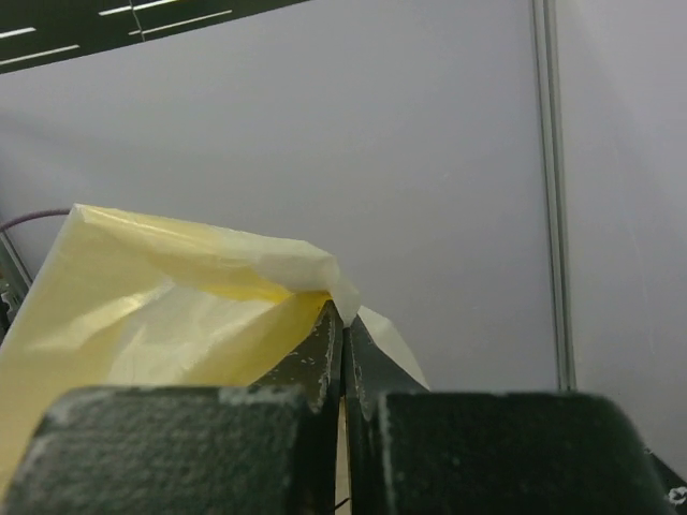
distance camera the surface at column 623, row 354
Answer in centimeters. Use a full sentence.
Looking through the camera, the surface at column 623, row 354 is about 81.1 cm away.
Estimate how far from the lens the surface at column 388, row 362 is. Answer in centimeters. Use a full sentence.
The camera is separated from the surface at column 388, row 362 by 9.4 cm.
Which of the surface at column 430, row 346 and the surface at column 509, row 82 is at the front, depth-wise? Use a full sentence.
Between the surface at column 430, row 346 and the surface at column 509, row 82, the one more in the foreground is the surface at column 509, row 82.
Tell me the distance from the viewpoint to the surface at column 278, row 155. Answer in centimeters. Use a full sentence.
The surface at column 278, row 155 sits 76.9 cm from the camera.
